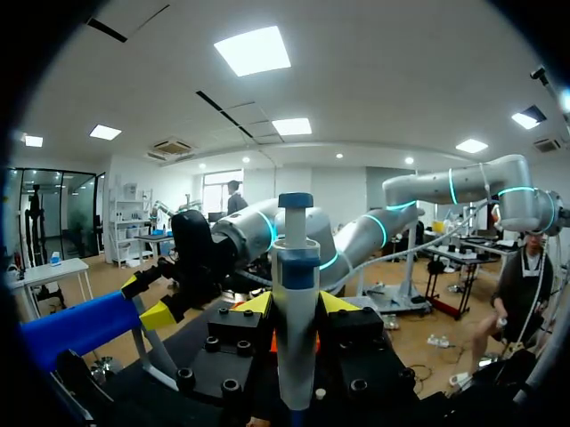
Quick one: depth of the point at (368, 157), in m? 4.164 meters
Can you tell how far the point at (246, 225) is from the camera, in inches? 12.7 inches
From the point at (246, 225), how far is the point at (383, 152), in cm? 427.8 centimeters
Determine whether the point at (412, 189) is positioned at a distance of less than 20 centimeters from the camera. nope
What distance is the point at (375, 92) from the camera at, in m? 1.776 meters
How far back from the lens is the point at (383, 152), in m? 3.704 meters
